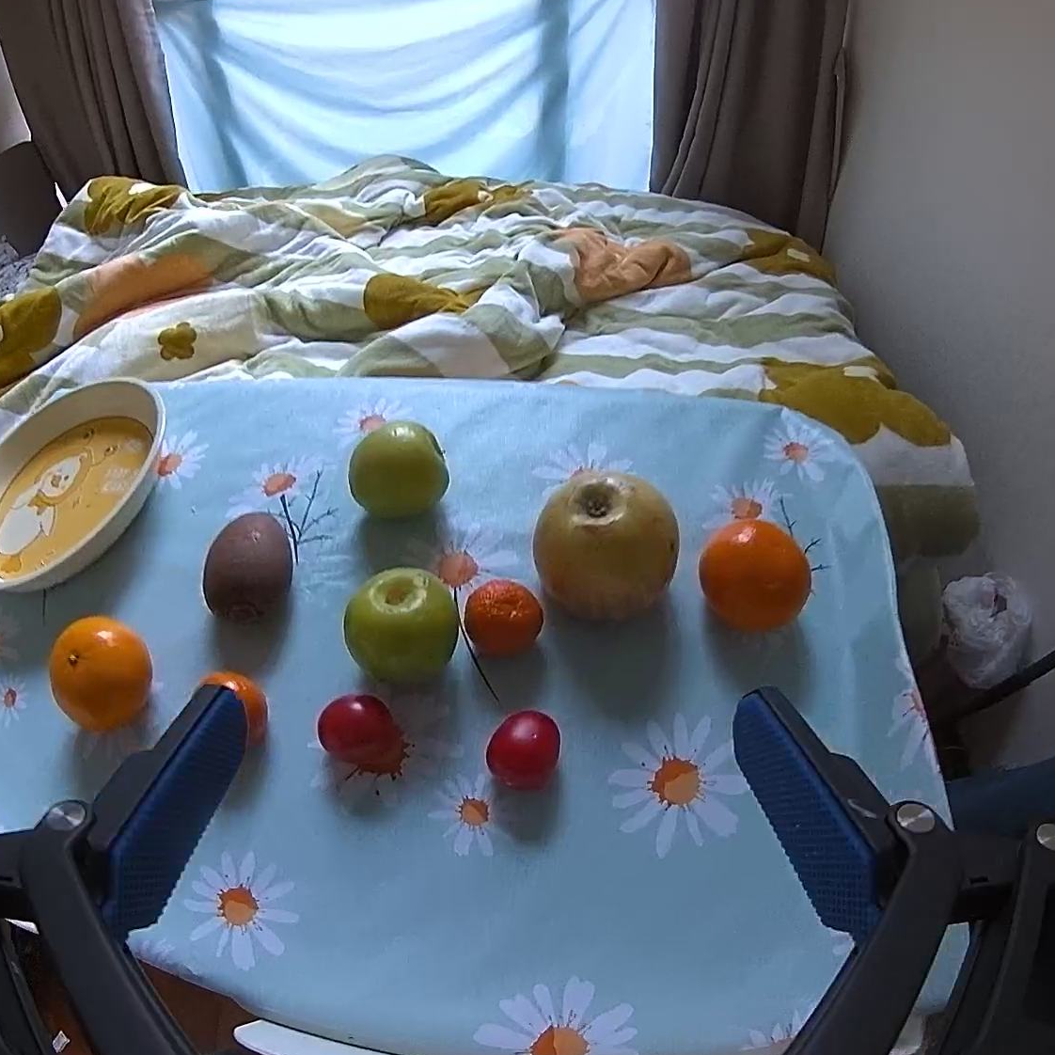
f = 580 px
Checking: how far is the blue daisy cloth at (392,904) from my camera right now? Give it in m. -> 0.203 metres
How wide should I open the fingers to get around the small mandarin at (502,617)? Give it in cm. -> 3.6 centimetres
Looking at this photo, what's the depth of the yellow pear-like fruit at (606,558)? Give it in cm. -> 25.0 centimetres
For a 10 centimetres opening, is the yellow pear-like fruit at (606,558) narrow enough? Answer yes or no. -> yes
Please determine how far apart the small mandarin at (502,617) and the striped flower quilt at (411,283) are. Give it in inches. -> 25.7 inches
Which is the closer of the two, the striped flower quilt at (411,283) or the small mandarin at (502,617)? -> the small mandarin
